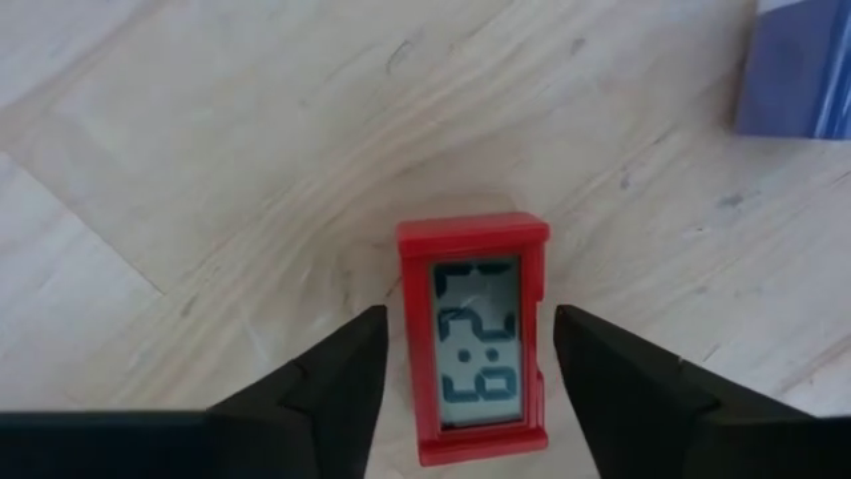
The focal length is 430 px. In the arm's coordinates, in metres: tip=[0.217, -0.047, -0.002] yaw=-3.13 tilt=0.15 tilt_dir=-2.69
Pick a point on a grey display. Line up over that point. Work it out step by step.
Grey display: pixel (474, 285)
Going straight down, the gripper lands at: (468, 319)
Offset right in the image ~ -0.001 m
Offset up in the image ~ 0.013 m
Image right, in the arm's axes = (cos(yaw), sin(yaw)) = (cos(-3.13), sin(-3.13)) = (-1.000, -0.012)
Image up, in the arm's axes = (-sin(yaw), cos(yaw)) = (0.012, -1.000)
Move = offset right * image right + offset up * image up = -0.001 * (-1.000, -0.012) + 0.013 * (0.012, -1.000) = (0.001, -0.013) m
New position = tip + move = (0.217, -0.047) + (0.001, -0.013) = (0.218, -0.060) m
Distance to move = sqrt(0.001**2 + (-0.013)**2) = 0.013 m
Lined up before moving (within 0.02 m)? 0.013 < 0.02, so yes
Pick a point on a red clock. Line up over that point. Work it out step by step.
Red clock: pixel (471, 254)
Going straight down, the gripper lands at: (468, 319)
Offset right in the image ~ -0.002 m
Offset up in the image ~ 0.021 m
Image right, in the arm's axes = (cos(yaw), sin(yaw)) = (cos(-3.13), sin(-3.13)) = (-1.000, -0.012)
Image up, in the arm's axes = (-sin(yaw), cos(yaw)) = (0.012, -1.000)
Move = offset right * image right + offset up * image up = -0.002 * (-1.000, -0.012) + 0.021 * (0.012, -1.000) = (0.002, -0.021) m
New position = tip + move = (0.217, -0.047) + (0.002, -0.021) = (0.219, -0.068) m
Distance to move = sqrt(0.002**2 + (-0.021)**2) = 0.021 m
Lined up before moving (within 0.02 m)? 0.021 >= 0.02, so no
